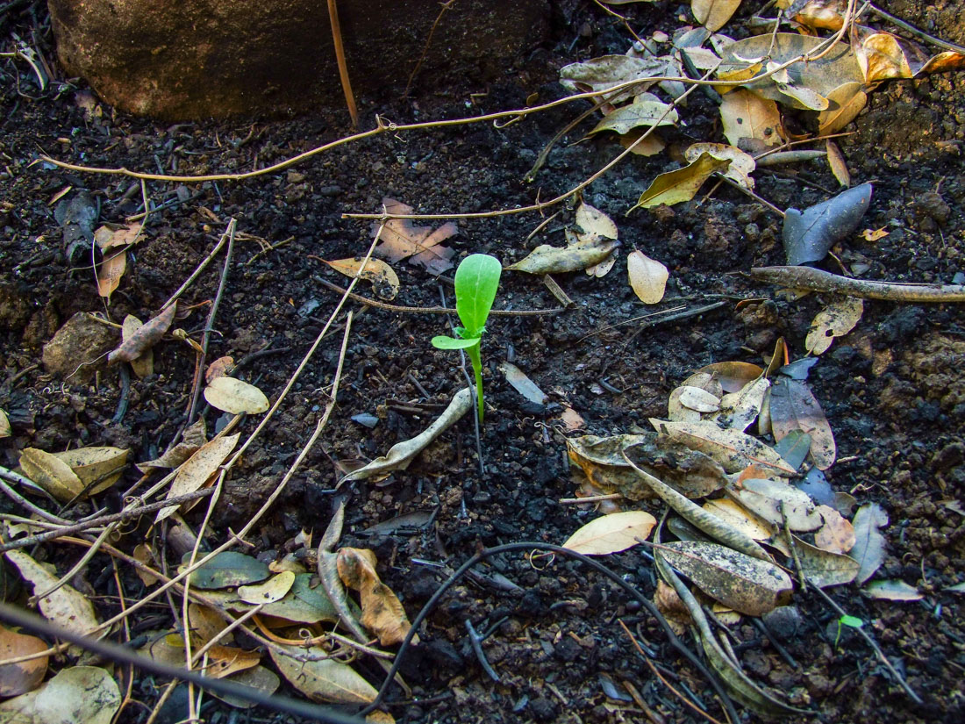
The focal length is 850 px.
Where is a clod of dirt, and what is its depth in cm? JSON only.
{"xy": [79, 348], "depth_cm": 34.9}
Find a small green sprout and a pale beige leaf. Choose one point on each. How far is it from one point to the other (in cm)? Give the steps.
Small green sprout: pixel (473, 310), depth ≈ 29.9 cm
Pale beige leaf: pixel (724, 445), depth ≈ 31.6 cm
Difference across the image ≈ 10.5 cm
Depth difference = 31.6 − 29.9 = 1.7 cm
Distance = √(difference across the image² + depth difference²) = √(10.5² + 1.7²) = 10.6 cm
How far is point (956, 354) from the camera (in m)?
0.314
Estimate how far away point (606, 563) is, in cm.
29.6
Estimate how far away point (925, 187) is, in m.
0.362
